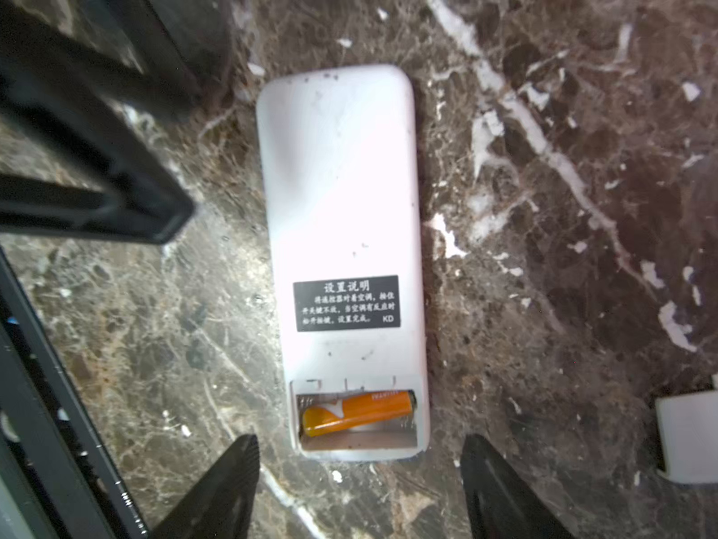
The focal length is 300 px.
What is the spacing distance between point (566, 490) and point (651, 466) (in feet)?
0.11

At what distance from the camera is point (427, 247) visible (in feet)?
0.40

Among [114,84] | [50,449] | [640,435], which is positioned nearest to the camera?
[114,84]

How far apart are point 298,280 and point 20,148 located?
5.24 inches

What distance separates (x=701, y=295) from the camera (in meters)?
0.11

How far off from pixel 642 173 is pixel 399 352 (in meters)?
0.11

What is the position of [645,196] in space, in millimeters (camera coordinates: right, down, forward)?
(105, -25, 112)

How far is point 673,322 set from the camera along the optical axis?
116mm

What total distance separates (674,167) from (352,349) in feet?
0.43

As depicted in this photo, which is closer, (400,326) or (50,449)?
(400,326)

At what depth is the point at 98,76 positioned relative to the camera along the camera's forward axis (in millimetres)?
94

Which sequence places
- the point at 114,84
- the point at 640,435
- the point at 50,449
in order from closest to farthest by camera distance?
1. the point at 114,84
2. the point at 640,435
3. the point at 50,449

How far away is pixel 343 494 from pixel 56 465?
0.14 meters

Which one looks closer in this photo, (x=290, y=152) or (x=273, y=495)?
(x=290, y=152)

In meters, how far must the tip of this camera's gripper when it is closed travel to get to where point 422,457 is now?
0.05

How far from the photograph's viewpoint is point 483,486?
0.07 m

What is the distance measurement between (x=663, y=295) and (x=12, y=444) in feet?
0.98

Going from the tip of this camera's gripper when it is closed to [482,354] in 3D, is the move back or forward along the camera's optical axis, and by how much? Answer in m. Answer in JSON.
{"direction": "forward", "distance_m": 0.030}

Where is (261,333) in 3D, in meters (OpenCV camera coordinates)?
(-0.042, 0.026, 0.129)

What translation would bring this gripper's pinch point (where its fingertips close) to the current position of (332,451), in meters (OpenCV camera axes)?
(-0.008, 0.011, 0.021)

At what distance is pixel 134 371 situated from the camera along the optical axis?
0.14 metres

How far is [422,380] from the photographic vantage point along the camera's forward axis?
109 mm

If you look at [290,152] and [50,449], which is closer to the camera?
[290,152]

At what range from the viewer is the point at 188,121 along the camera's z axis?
122 mm

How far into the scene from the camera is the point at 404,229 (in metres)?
0.10

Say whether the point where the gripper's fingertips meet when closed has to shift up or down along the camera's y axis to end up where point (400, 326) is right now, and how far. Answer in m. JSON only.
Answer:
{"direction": "up", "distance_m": 0.035}

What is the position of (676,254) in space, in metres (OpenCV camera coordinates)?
(0.119, -0.005, 0.113)
